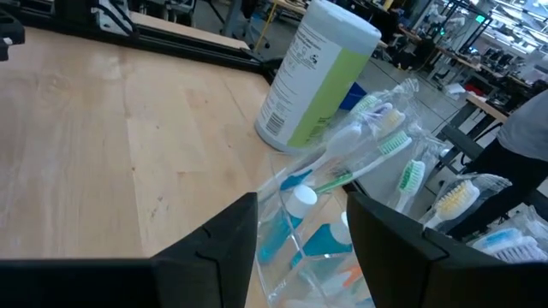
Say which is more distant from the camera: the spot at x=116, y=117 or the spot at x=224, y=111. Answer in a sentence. In terms of distance to the camera, between the spot at x=116, y=117 and the spot at x=224, y=111 the larger belongs to the spot at x=224, y=111.
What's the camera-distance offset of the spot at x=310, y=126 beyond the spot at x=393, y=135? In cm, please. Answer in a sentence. Taking the spot at x=393, y=135 as the reference, the spot at x=310, y=126 is farther away by 15.2 cm.
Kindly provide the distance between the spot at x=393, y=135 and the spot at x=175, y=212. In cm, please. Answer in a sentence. Taking depth into account, the spot at x=393, y=135 and the spot at x=175, y=212 are 23.3 cm apart.
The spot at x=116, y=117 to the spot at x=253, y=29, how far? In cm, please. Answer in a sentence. Taking depth into account, the spot at x=116, y=117 and the spot at x=253, y=29 are 319.2 cm apart.
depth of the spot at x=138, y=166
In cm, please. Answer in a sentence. From where the picture was taken, the spot at x=138, y=166 is about 31.1 cm away.
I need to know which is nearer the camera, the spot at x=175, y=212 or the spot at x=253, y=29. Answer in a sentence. Comparing how far the spot at x=175, y=212 and the spot at x=253, y=29 are from the camera, the nearer is the spot at x=175, y=212.
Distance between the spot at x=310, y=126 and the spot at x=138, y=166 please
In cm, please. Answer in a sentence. The straight-line distance between the spot at x=310, y=126 and the spot at x=138, y=166 is 24.1 cm.
